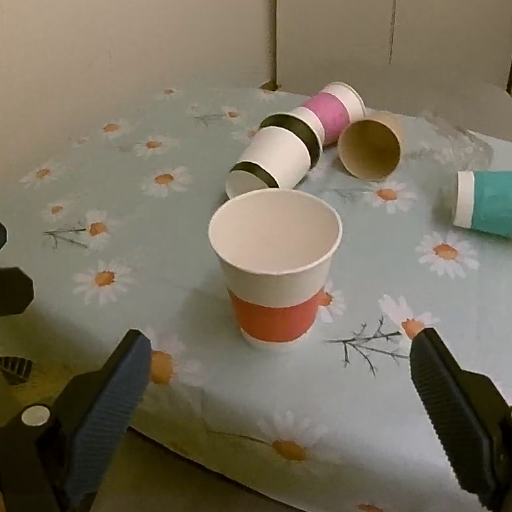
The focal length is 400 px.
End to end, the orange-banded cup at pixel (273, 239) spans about 96 millimeters.
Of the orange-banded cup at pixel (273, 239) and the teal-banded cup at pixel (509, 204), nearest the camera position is the orange-banded cup.
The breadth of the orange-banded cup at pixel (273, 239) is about 65 millimeters.
